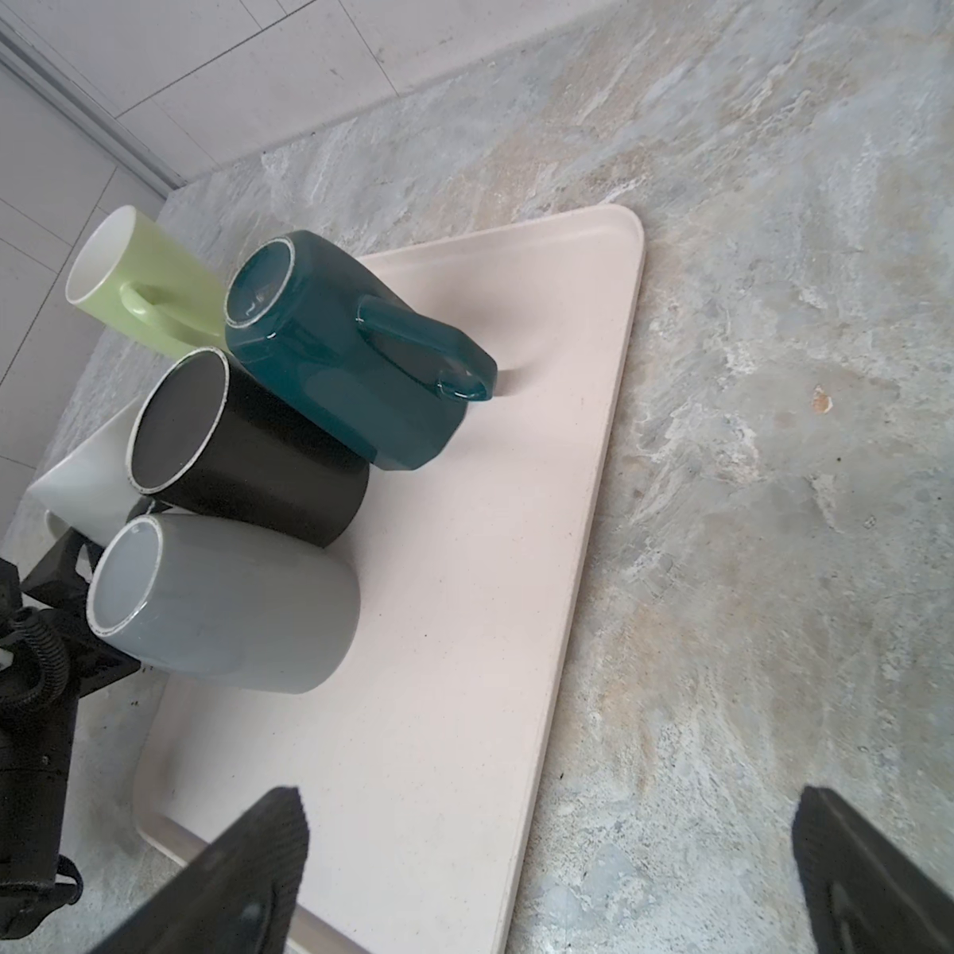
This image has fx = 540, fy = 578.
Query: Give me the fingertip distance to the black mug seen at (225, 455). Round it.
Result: Roughly 10 in
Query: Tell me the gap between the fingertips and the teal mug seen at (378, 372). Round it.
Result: Roughly 9 in
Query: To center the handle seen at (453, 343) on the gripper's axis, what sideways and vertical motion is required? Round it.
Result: Left by 2 in, up by 1 in
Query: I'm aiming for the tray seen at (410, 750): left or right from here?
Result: Left
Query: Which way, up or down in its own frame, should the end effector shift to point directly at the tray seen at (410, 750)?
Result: Down
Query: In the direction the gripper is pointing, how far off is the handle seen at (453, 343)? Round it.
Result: Roughly 8 in
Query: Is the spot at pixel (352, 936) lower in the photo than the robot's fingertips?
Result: Yes
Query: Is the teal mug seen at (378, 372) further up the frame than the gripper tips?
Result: Yes
